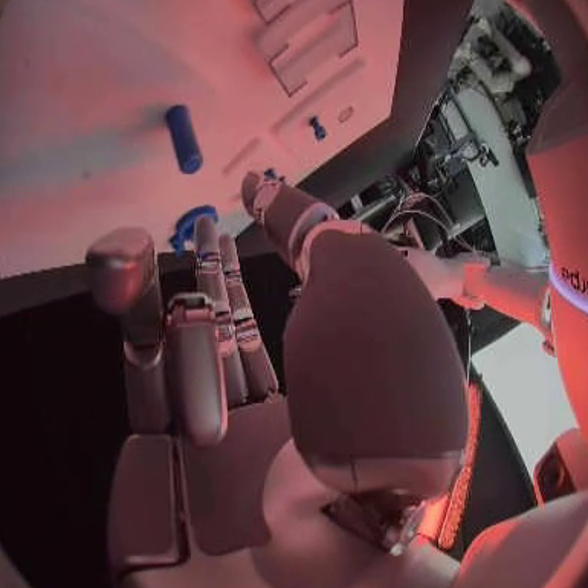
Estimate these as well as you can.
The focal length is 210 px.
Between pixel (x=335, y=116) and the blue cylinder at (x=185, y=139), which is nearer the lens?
blue cylinder at (x=185, y=139)
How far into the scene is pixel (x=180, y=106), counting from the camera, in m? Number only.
0.103
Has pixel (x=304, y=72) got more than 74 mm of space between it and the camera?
Yes.
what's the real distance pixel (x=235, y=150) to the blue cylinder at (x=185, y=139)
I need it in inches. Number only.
3.5
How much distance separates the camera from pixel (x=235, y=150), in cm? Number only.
18.1
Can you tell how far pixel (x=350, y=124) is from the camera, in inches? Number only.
9.5
